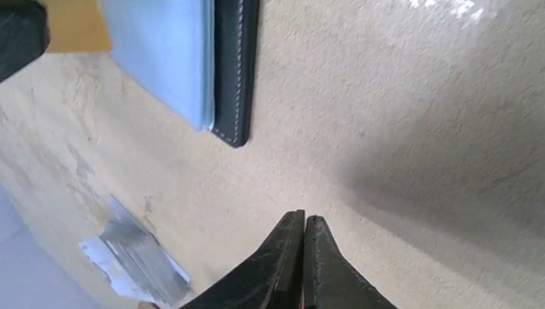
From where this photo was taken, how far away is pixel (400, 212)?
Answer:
14.2 centimeters
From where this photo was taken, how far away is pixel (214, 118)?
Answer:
17.5 centimeters
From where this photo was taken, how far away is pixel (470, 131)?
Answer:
10.8 centimeters
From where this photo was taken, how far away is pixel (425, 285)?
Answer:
15.4 centimeters
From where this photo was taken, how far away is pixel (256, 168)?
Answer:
18.9 centimeters
